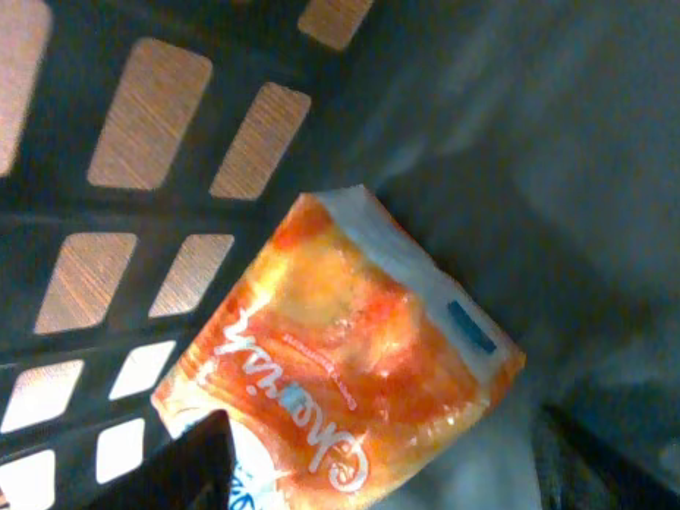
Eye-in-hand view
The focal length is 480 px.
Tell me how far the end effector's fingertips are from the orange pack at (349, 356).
0.020 meters
